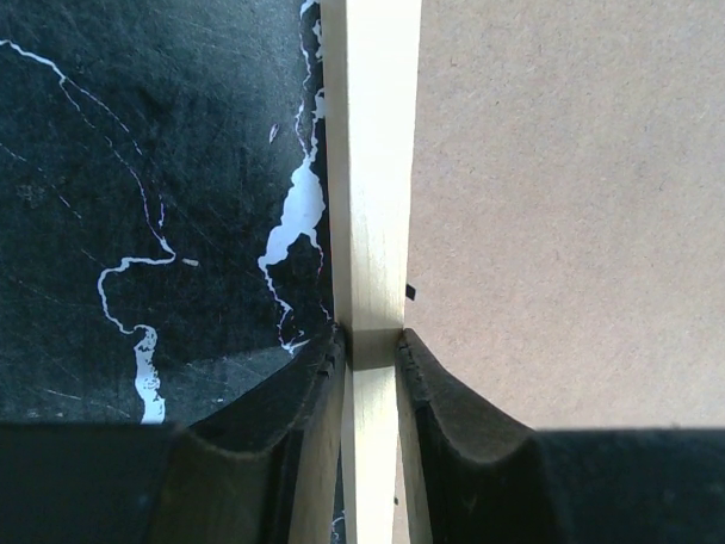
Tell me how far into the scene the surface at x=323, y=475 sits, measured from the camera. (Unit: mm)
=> It's about 102 millimeters away.
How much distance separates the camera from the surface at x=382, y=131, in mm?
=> About 112 millimeters from the camera.
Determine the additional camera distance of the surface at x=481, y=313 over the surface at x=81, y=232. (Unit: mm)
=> The surface at x=481, y=313 is farther by 52 millimeters.
